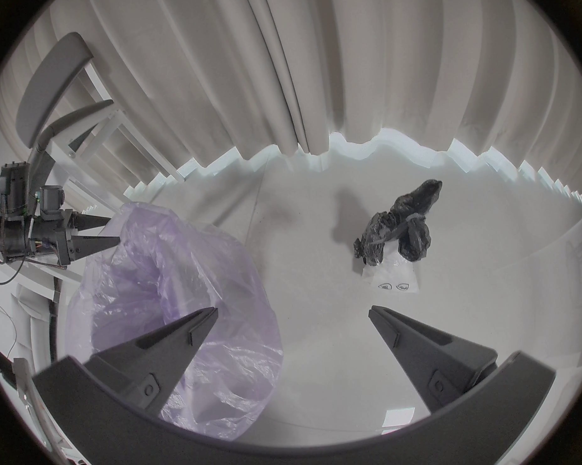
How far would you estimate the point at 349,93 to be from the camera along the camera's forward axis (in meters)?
0.30

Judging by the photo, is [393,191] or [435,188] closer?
[435,188]

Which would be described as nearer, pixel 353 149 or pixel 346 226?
pixel 346 226

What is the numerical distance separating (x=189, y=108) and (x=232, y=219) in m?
0.39

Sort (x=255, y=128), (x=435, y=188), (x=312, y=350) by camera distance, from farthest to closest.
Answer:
1. (x=255, y=128)
2. (x=312, y=350)
3. (x=435, y=188)

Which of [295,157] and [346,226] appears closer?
[346,226]

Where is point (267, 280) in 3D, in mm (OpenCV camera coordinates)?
(-50, 103, 342)

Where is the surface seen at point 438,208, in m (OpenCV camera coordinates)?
(0.361, -0.056, 0.311)

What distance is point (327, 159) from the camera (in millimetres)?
460

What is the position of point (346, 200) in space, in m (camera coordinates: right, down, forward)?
(0.136, -0.079, 0.382)

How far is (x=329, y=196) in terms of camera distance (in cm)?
39.9

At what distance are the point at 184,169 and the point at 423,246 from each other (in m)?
0.84

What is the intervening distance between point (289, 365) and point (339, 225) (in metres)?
0.31

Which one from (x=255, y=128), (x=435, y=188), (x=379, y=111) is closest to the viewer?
(x=435, y=188)

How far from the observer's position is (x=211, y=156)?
54.7 cm

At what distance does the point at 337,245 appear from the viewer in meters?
0.34

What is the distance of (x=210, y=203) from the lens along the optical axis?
0.49m

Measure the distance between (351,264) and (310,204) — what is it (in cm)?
17.6

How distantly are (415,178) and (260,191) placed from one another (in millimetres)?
440

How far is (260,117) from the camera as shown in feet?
1.41

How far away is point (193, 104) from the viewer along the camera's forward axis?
380mm

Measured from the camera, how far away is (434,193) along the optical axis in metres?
0.14

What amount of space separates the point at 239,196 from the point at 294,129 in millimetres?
248
